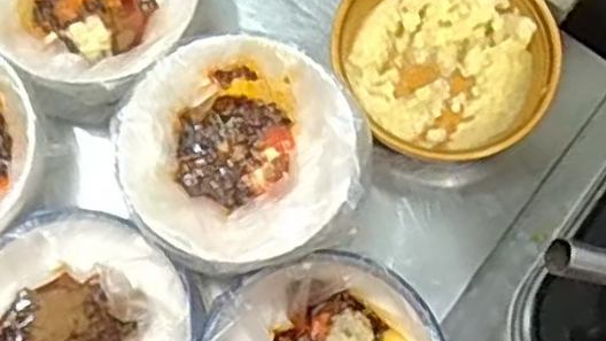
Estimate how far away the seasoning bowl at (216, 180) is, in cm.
63.1
